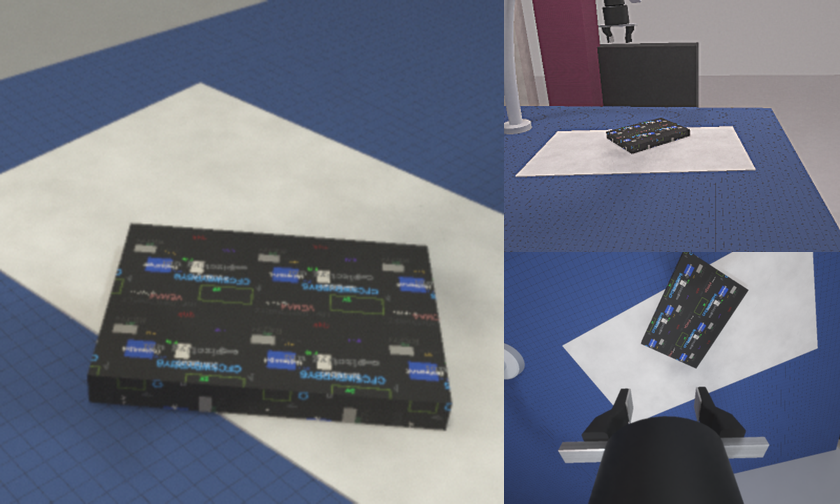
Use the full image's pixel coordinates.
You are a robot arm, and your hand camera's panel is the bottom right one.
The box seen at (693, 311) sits 35 cm from the camera.
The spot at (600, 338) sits 38 cm from the camera.
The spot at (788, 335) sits 42 cm from the camera.
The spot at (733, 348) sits 43 cm from the camera.
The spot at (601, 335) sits 38 cm from the camera.
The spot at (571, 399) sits 47 cm from the camera.
